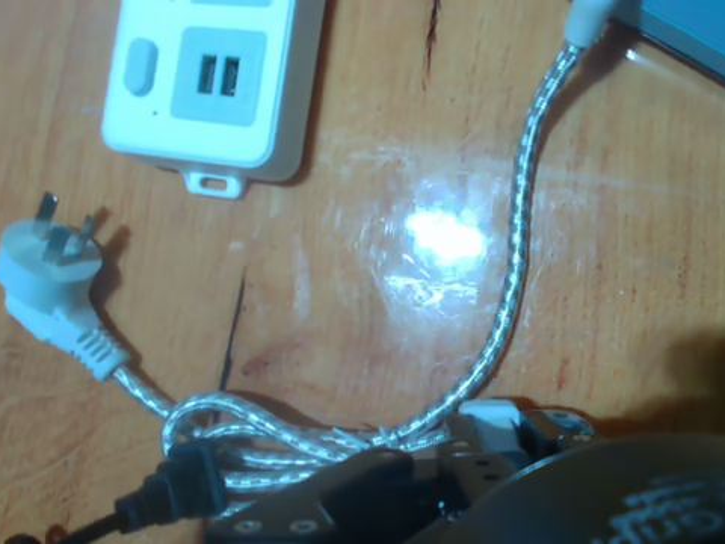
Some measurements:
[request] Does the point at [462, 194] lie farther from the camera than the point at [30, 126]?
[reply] no
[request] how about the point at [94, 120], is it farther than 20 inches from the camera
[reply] no
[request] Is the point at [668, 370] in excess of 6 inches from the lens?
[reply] yes
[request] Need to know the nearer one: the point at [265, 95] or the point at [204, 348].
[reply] Between the point at [265, 95] and the point at [204, 348], the one more in the foreground is the point at [265, 95].
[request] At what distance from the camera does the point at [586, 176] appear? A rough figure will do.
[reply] From the lens, the point at [586, 176] is about 9 inches away.
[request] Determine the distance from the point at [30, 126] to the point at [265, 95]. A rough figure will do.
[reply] The point at [265, 95] lies at a distance from the point at [30, 126] of about 5 inches.
